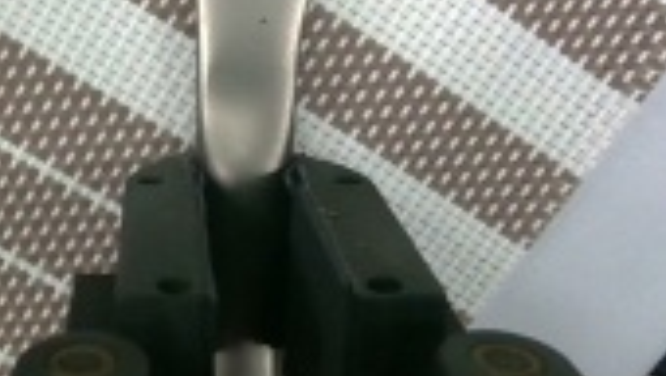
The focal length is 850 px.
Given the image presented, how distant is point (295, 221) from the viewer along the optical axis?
89 millimetres

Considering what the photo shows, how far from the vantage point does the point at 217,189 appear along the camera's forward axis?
0.299 feet

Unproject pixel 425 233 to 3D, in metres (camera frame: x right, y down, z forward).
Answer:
(0.011, 0.006, 0.116)

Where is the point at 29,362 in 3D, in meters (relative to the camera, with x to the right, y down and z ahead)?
(-0.024, 0.014, 0.064)

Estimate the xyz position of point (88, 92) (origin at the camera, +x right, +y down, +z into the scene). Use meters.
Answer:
(-0.031, -0.012, 0.102)

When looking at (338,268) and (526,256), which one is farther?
(526,256)

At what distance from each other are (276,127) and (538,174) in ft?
0.137

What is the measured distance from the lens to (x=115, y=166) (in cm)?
10.6

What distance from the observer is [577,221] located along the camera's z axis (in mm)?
120

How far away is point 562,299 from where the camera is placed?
12.3 centimetres

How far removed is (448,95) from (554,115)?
1.4 centimetres

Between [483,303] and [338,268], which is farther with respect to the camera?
[483,303]

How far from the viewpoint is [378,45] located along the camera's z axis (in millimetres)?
108

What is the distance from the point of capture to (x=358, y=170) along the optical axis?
0.111 m

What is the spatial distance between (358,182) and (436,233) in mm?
28

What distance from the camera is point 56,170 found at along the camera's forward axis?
10.4 centimetres

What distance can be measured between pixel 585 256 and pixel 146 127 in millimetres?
61

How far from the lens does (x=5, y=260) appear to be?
106 mm
